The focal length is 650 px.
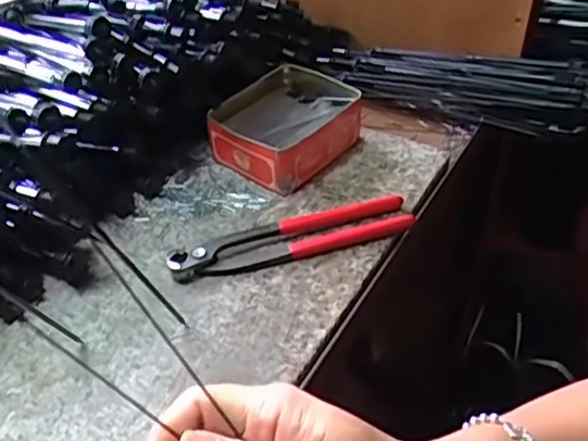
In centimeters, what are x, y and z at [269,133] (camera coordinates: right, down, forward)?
(-2.2, -7.6, 56.5)

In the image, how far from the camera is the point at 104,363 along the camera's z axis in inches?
17.58

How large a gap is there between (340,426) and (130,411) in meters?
0.21

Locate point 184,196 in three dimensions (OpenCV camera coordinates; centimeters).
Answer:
(-9.8, -2.2, 58.0)

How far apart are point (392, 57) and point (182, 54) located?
0.27m

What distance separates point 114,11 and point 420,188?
0.996 feet

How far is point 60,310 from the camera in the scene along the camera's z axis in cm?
48.5

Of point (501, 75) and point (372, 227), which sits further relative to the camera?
point (501, 75)

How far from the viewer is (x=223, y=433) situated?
0.27 metres

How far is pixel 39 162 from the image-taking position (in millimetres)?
515

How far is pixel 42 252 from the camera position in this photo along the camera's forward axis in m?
0.49

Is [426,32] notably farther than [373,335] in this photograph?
No

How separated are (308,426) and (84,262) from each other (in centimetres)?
29.5

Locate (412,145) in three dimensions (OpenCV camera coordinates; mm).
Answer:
(112, -72, 621)

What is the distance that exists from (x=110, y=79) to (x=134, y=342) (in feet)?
0.71

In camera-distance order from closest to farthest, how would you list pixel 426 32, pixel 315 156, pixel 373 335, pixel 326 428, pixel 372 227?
pixel 326 428, pixel 372 227, pixel 315 156, pixel 426 32, pixel 373 335

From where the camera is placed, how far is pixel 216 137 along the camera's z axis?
58.5cm

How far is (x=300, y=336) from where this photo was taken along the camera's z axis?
1.510 feet

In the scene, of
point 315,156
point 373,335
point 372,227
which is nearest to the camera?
point 372,227

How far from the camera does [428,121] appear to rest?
67.2cm

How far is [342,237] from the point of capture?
1.689 feet

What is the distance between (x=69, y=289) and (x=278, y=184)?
19.4 cm
